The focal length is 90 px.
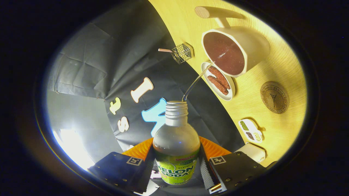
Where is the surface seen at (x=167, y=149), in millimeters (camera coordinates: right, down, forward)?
(-11, 62, 86)

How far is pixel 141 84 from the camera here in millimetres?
802

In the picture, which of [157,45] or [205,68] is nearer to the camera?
[205,68]

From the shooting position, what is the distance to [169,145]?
0.287 ft

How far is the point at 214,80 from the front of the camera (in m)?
0.317

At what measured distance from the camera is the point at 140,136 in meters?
0.719

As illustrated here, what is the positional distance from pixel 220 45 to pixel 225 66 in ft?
0.125

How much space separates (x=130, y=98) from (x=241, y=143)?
1089 millimetres

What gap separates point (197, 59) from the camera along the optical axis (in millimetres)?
379

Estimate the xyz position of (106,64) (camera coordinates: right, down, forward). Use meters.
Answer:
(-0.689, -0.415, 0.598)

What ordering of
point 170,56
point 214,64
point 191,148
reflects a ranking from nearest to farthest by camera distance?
point 191,148 < point 214,64 < point 170,56

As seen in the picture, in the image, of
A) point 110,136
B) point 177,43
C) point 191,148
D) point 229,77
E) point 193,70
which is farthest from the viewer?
point 110,136

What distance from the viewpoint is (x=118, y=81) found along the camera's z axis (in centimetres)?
86.4

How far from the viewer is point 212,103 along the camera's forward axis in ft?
1.856

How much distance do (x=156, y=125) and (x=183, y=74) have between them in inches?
19.83

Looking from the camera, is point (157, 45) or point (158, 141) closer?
point (158, 141)

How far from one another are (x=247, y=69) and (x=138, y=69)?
3.141 feet

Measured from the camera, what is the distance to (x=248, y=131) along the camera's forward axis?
10.17 inches

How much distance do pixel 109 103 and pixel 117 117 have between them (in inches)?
13.16

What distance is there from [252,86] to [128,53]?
2.972 ft

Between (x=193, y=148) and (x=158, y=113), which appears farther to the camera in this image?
(x=158, y=113)

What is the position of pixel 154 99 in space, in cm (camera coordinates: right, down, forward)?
(-19.2, -1.6, 72.0)

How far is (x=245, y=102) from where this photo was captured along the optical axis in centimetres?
22.7
